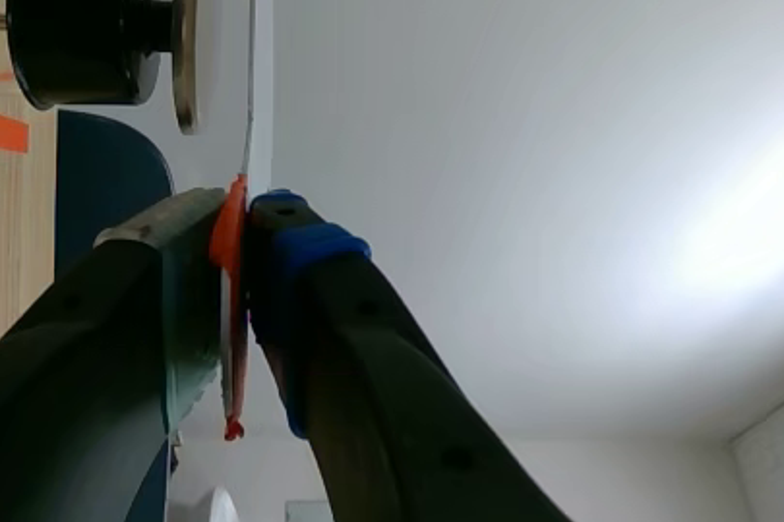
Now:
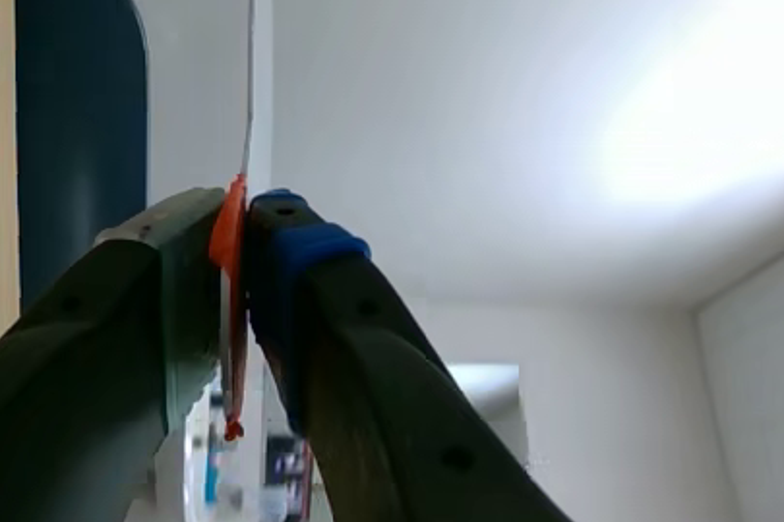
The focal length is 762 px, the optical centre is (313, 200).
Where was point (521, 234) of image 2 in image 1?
[543, 365]
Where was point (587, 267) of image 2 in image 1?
[613, 398]
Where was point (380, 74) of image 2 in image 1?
[395, 208]
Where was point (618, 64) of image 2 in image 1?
[626, 194]
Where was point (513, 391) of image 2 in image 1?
out of view
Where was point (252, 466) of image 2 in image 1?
out of view
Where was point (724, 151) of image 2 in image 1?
[741, 277]
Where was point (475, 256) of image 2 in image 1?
[497, 387]
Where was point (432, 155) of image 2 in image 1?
[449, 286]
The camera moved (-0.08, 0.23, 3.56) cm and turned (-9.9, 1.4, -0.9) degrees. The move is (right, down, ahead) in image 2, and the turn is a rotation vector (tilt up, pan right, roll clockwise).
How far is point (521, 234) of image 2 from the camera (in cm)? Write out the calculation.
In image 1: (543, 365)
Lens distortion: small
Corrected for the turn = (543, 365) rotated by (9.9, -1.4, 0.9) degrees = (516, 233)
Shift in x = 516 - 521 = -5 px, too small to triangulate
Depth ≈ 226.0 cm
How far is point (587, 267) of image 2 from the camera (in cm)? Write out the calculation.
In image 1: (613, 398)
Lens distortion: small
Corrected for the turn = (613, 398) rotated by (9.9, -1.4, 0.9) degrees = (581, 265)
Shift in x = 581 - 587 = -6 px, too small to triangulate
Depth ≈ 243.8 cm
